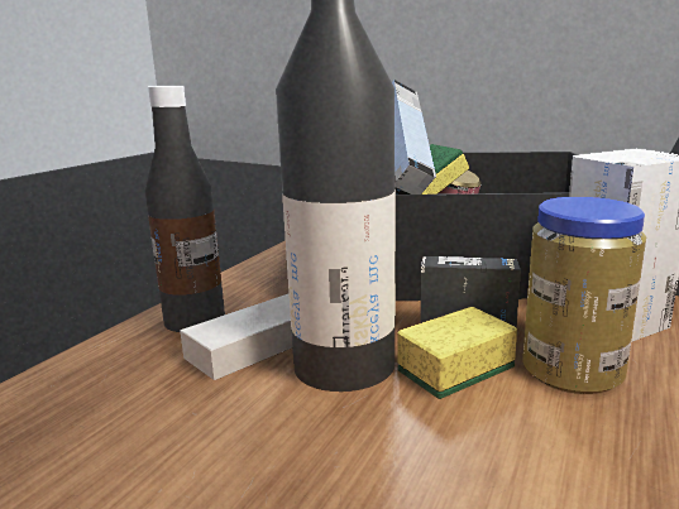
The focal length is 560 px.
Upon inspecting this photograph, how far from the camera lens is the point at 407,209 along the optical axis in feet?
1.931

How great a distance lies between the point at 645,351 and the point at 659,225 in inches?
4.55

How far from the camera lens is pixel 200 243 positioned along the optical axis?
21.65 inches

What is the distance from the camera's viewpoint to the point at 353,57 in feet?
1.270

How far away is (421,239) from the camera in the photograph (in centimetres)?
59.8

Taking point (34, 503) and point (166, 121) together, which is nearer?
point (34, 503)

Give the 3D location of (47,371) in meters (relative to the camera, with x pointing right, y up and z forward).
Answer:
(-0.248, -0.101, 0.510)

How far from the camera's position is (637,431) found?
0.384 m

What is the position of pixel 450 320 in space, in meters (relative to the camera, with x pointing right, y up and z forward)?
(0.097, -0.057, 0.483)

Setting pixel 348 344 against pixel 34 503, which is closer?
pixel 34 503

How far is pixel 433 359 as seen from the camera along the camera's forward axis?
0.431 meters

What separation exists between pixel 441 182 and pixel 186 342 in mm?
357

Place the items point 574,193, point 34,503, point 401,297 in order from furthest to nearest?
point 401,297 → point 574,193 → point 34,503

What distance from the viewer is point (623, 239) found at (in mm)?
391

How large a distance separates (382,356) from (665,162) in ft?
0.962

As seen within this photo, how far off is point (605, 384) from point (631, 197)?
0.514ft

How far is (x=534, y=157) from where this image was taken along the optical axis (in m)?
0.853
